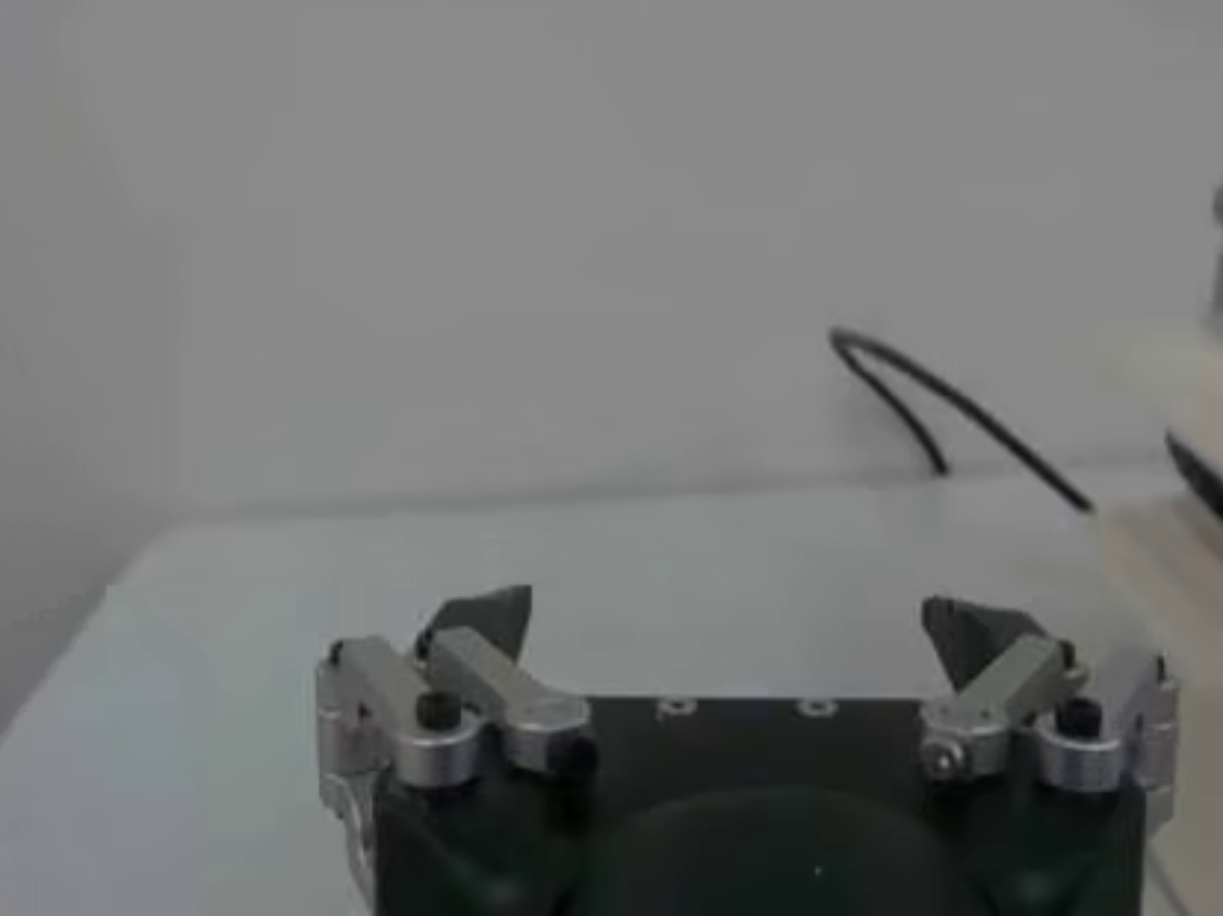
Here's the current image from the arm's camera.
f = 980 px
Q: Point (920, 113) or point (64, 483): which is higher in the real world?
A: Of point (920, 113) and point (64, 483), point (920, 113) is higher.
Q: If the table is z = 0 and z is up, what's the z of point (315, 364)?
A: Relative to the table, the height of point (315, 364) is 3.7 in.
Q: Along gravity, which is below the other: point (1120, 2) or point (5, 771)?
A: The one that's lower is point (5, 771).
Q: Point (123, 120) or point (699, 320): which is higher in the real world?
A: The one that's higher is point (123, 120).
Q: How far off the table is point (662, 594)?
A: Measured up from the table, point (662, 594) is at 0.0 in.
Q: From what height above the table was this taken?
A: The camera is 11.6 in above the table.
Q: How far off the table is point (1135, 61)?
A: Measured up from the table, point (1135, 61) is at 9.6 in.
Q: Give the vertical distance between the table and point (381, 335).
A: Relative to the table, the height of point (381, 335) is 4.3 in.
